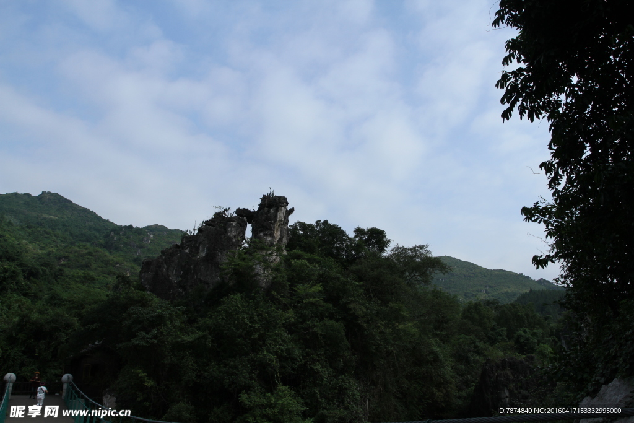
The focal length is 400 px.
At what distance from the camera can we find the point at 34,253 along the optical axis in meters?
42.1

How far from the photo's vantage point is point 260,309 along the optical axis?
16.4 meters

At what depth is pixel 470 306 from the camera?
148 ft

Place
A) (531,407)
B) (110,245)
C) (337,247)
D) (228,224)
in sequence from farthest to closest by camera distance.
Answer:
1. (110,245)
2. (337,247)
3. (228,224)
4. (531,407)

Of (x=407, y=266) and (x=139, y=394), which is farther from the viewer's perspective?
(x=407, y=266)

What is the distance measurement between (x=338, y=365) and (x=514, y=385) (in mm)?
10924

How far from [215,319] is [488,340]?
3566cm

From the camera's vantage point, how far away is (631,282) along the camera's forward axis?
22.0 feet

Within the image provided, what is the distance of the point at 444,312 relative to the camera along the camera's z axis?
2438cm

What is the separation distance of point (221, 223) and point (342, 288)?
8.02 metres

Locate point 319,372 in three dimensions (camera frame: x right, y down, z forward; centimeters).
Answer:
(11, 660, 1627)

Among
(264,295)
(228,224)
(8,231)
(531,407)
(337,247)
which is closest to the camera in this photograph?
(531,407)

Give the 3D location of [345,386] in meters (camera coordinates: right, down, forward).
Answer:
(1.16, 7.23, 16.38)

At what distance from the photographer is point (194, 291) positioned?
64.6ft

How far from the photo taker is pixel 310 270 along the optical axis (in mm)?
19859

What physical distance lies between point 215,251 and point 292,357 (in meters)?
7.83

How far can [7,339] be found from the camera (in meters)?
18.7

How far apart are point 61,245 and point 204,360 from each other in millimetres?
47220

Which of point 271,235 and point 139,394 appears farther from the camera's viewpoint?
point 271,235

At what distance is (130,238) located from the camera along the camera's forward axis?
215 ft

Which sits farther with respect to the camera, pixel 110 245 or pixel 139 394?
pixel 110 245

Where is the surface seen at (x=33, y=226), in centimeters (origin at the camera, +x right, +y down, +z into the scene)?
(-4175, 228, 5850)

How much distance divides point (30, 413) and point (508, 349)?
118 ft
